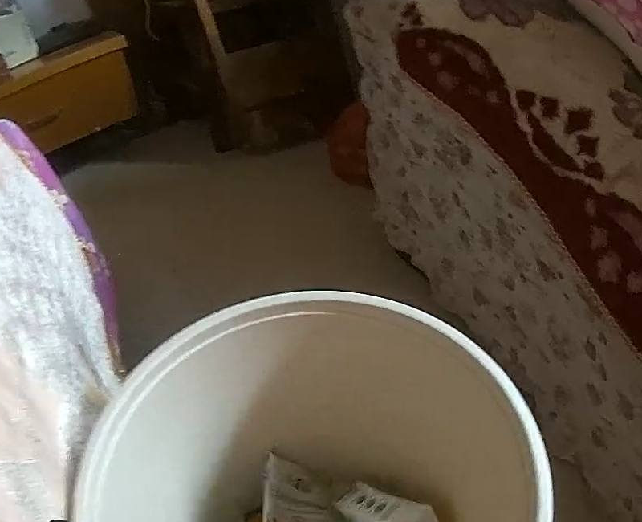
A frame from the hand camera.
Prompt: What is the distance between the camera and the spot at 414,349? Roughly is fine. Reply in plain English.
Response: The depth of the spot at 414,349 is 13 inches.

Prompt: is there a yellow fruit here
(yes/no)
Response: no

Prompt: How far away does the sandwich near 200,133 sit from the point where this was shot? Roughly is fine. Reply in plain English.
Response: I can't see the sandwich here.

